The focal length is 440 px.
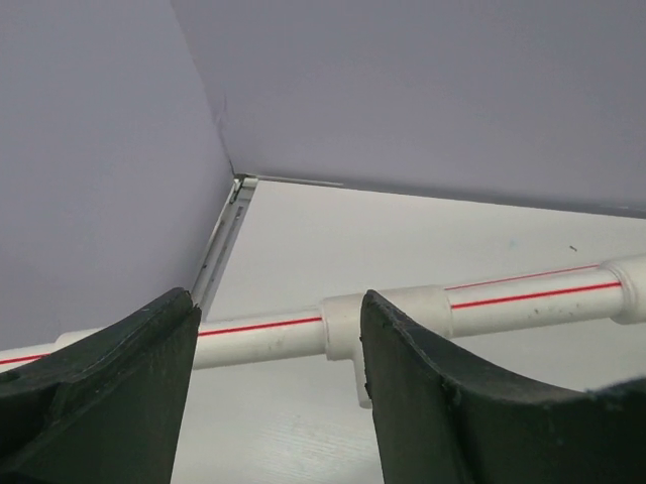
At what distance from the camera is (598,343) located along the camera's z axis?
0.605 m

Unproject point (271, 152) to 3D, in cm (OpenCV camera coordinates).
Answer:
(-9.6, -16.2, 79.3)

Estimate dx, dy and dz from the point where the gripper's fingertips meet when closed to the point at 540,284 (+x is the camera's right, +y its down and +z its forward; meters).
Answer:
(0.125, 0.004, 0.080)

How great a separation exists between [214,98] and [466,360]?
705 mm

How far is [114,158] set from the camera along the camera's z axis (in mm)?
504

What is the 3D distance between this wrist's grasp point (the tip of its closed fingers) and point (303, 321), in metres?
0.074

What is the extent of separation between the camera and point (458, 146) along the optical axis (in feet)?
2.259

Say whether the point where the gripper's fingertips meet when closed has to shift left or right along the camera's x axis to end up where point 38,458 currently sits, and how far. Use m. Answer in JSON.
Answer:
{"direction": "left", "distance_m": 0.023}

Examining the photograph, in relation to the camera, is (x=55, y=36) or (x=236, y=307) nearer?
(x=55, y=36)

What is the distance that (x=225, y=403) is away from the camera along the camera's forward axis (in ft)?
1.957

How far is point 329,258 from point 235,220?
207 mm

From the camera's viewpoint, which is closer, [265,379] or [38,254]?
[38,254]

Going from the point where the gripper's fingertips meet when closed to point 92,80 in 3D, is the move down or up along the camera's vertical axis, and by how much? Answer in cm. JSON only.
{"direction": "up", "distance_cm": 19.2}

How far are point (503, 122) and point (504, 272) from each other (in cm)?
21.9

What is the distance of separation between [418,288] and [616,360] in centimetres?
50.4

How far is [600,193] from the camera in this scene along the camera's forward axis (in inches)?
27.86

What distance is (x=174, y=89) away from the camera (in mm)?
614

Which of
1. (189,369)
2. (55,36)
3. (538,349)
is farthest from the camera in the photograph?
(538,349)

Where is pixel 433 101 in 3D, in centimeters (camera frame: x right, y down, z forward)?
(15.4, -19.7, 62.8)

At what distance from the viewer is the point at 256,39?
23.63 inches

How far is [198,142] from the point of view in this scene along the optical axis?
2.312ft

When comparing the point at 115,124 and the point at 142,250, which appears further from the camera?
the point at 142,250

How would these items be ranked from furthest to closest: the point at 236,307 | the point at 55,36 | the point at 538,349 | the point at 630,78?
the point at 236,307 → the point at 538,349 → the point at 630,78 → the point at 55,36

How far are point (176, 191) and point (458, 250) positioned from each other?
449 mm

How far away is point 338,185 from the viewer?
31.93 inches

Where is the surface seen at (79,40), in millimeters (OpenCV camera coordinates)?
(-247, -204, 425)

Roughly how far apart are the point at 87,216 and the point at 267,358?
1.147ft
